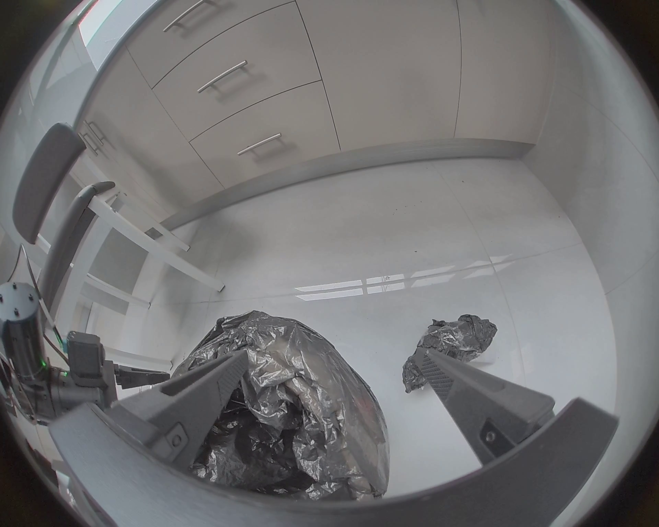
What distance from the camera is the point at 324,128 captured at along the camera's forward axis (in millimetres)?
434

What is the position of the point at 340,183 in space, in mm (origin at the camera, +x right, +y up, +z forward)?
(38, 282, 593)

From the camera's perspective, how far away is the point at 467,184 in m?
0.456

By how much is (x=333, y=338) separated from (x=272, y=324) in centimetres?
23.6

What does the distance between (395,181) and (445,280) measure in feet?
1.189

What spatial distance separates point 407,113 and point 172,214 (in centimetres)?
104.5

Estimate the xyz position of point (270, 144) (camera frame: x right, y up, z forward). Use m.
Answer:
(-0.182, 0.368, 0.468)

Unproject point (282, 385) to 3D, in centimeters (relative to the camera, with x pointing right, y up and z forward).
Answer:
(-3.4, -8.8, 11.0)

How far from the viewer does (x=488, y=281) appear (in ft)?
1.028

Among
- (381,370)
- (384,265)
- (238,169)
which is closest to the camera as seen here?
(381,370)

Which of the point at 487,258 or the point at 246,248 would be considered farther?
the point at 246,248

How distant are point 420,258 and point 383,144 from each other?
40.4 centimetres

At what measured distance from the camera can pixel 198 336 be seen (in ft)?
1.417

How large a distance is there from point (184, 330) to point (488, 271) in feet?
2.872

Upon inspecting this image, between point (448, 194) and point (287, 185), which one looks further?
point (287, 185)

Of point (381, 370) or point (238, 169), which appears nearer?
point (381, 370)

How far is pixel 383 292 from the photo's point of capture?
0.373 m

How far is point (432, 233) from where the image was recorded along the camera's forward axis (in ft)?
1.337

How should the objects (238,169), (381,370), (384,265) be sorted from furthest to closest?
1. (238,169)
2. (384,265)
3. (381,370)

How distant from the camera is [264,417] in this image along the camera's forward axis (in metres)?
0.109

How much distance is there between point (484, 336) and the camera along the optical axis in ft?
0.701

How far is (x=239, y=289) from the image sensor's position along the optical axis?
480mm

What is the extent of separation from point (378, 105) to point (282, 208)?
446 mm
